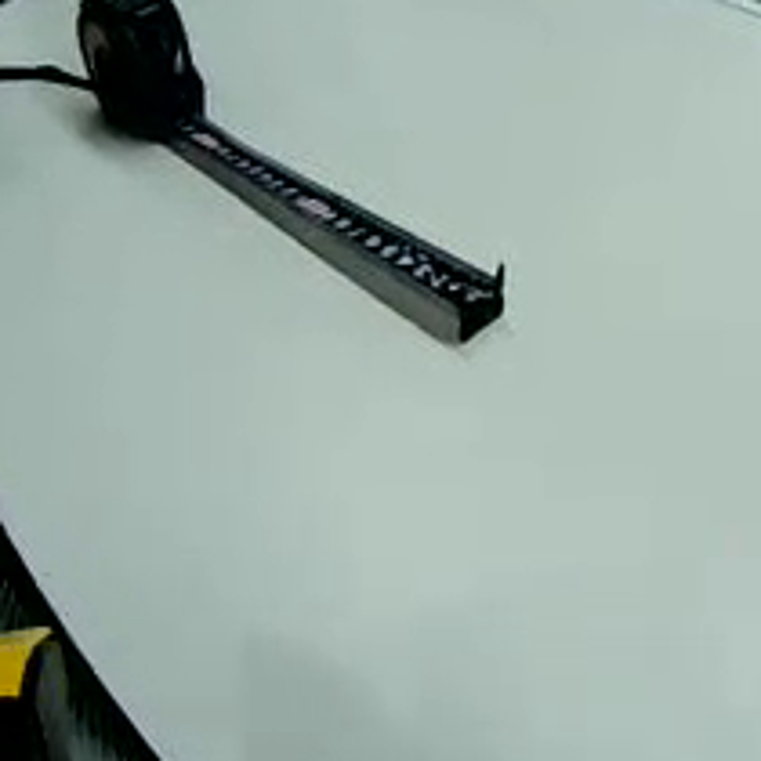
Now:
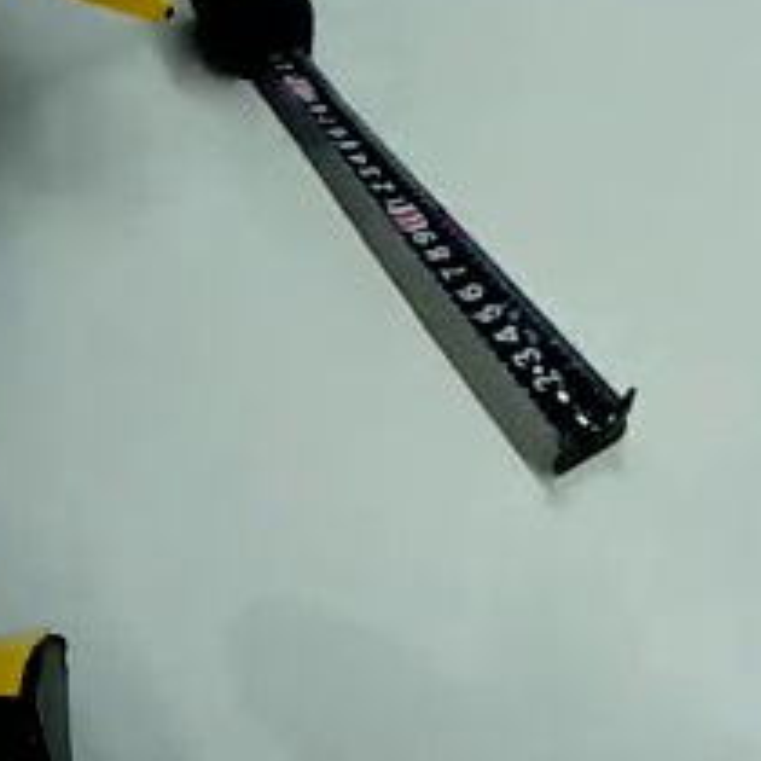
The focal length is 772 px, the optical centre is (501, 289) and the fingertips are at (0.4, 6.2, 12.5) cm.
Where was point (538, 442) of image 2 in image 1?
[442, 322]
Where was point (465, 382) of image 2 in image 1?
[380, 303]
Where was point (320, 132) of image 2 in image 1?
[230, 168]
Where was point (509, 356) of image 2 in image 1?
[411, 274]
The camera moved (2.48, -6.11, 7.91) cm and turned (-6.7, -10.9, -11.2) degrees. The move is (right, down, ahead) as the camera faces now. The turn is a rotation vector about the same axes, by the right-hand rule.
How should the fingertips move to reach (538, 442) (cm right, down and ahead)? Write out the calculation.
In image 1: (442, 322)
Lens distortion: small
Without the rotation = (442, 322) rotated by (6.7, 10.9, 11.2) degrees = (592, 234)
Parallax in y = 234 - 442 = -208 px
Pixels from centre = 234 - 289 = -55 px
Depth = (focal length · move down - pixels from centre · move ahead) / parallax = (772 · (-6.11) - (-55) · 7.91) / (-208) = (-4716.92 - (-435.05)) / (-208) = -4281.87 / (-208) = 20.6 cm
Right of the camera = (x - centre x) · depth / focal length = (538 - 501) · 20.6 / 772 = 1.0 cm
Down from the camera = (y - centre y) · depth / focal length = (442 - 289) · 20.6 / 772 = 4.1 cm
From the fingertips = (right, down, depth) - fingertips = (1.0, 4.1, 20.6) - (0.4, 6.2, 12.5) = (0.6, -2.1, 8.1) cm
Would the fingertips close on that exact spot? no
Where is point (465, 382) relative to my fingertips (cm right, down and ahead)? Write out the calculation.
In image 1: (380, 303)
Lens distortion: small
Without the rotation = (380, 303) rotated by (6.7, 10.9, 11.2) degrees = (535, 204)
Parallax in y = 204 - 382 = -178 px
Pixels from centre = 204 - 289 = -85 px
Depth = (focal length · move down - pixels from centre · move ahead) / parallax = (772 · (-6.11) - (-85) · 7.91) / (-178) = (-4716.92 - (-672.35)) / (-178) = -4044.57 / (-178) = 22.7 cm
Right of the camera = (x - centre x) · depth / focal length = (465 - 501) · 22.7 / 772 = -1.1 cm
Down from the camera = (y - centre y) · depth / focal length = (382 - 289) · 22.7 / 772 = 2.7 cm
From the fingertips = (right, down, depth) - fingertips = (-1.1, 2.7, 22.7) - (0.4, 6.2, 12.5) = (-1.5, -3.5, 10.2) cm
Would the fingertips close on that exact spot? no
